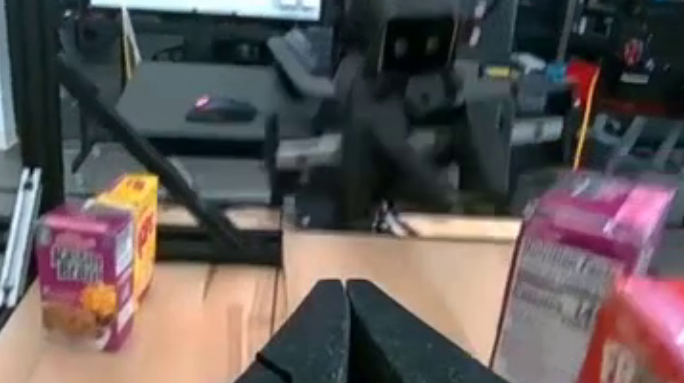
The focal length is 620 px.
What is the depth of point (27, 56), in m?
0.651
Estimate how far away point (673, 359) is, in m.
0.146
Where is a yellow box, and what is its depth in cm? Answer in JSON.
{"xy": [133, 194], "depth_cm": 60.9}
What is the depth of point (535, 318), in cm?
25.4
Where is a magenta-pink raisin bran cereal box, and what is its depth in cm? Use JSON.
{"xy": [85, 232], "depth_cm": 53.2}
